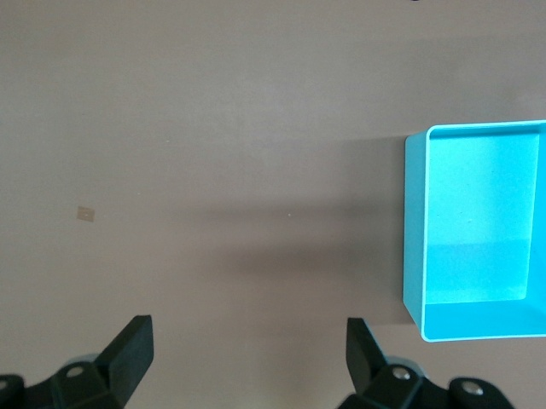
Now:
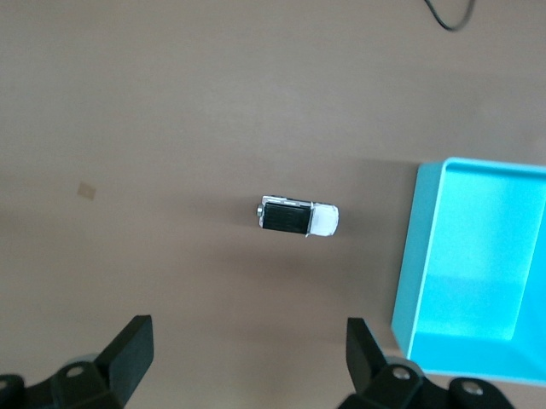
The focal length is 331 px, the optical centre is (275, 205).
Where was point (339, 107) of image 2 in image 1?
[317, 94]
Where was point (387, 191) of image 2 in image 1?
[378, 169]
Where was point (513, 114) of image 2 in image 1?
[491, 73]
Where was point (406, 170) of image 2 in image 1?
[393, 146]
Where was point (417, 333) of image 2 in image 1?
[428, 306]
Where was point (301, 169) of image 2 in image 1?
[290, 161]
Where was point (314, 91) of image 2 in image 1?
[290, 82]
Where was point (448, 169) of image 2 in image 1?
[432, 138]
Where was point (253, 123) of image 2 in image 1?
[236, 122]
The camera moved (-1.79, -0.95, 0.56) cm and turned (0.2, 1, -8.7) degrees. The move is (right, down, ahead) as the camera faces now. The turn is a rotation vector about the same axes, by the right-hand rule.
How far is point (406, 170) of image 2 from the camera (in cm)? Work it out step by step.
In image 1: (393, 146)
Lens distortion: small
With the camera's turn undone = (393, 146) rotated by (-0.2, -1, 8.7) degrees = (394, 166)
Shift in x = 394 - 406 = -12 px
Pixels from centre = 394 - 275 = 119 px
Depth = (focal length × move right - pixels from centre × move ahead) / shift = (331 × (-1.79) - 119 × 0.56) / (-12) = (-592.49 - 66.64) / (-12) = -659.13 / (-12) = 54.9 cm
